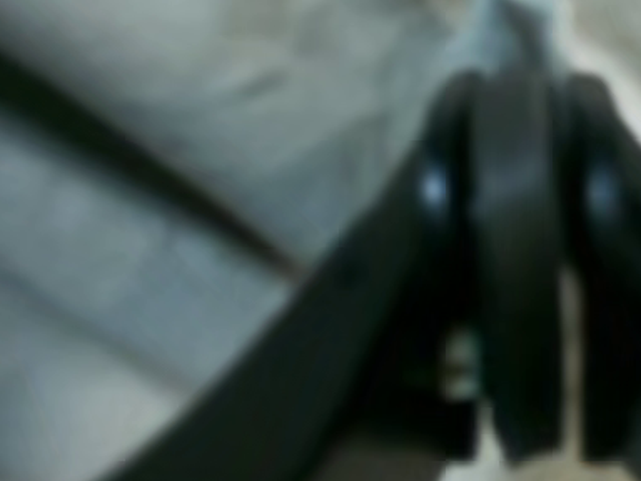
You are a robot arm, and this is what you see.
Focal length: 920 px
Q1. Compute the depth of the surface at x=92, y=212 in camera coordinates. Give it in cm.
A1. 14.3 centimetres

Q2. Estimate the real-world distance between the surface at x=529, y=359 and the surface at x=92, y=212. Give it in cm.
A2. 7.6 centimetres

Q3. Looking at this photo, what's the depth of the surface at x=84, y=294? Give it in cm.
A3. 14.5 centimetres

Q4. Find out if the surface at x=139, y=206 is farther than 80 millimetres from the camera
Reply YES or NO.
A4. YES

